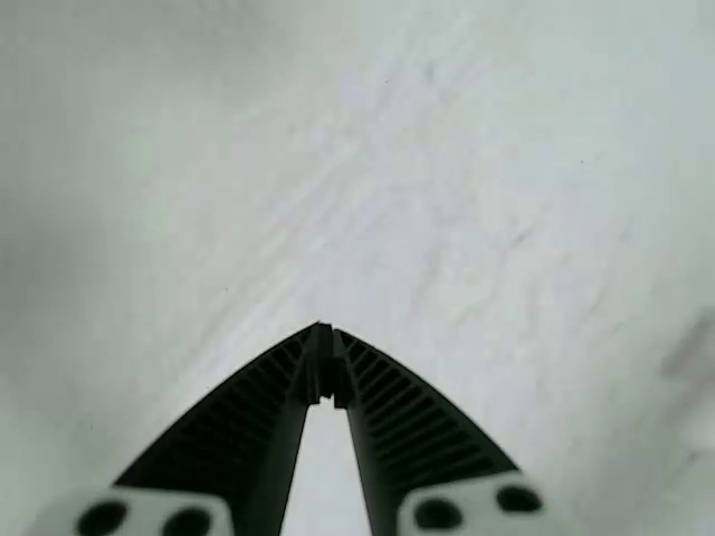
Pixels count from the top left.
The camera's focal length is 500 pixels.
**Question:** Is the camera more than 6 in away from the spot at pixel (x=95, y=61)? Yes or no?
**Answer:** yes

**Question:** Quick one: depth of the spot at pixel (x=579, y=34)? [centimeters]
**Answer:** roughly 20.7 cm

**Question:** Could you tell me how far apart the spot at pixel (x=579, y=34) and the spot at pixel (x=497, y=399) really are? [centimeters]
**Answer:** roughly 16.3 cm

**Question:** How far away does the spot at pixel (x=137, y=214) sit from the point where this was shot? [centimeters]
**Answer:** roughly 20.7 cm

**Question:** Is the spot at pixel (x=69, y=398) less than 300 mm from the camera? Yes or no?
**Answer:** yes

